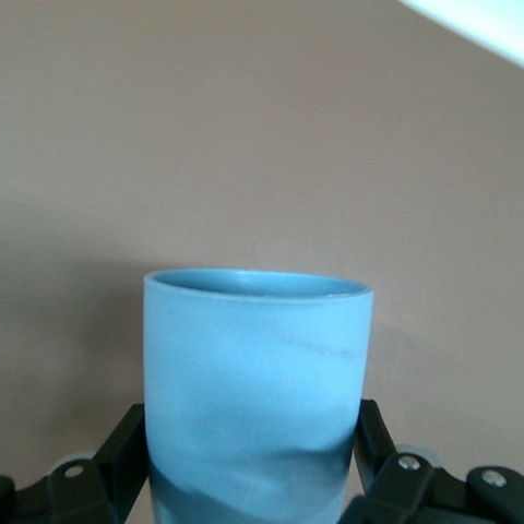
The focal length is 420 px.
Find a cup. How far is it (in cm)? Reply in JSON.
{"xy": [255, 354], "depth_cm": 10.6}
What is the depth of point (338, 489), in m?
0.13
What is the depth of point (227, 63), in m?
0.25
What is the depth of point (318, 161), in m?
0.26
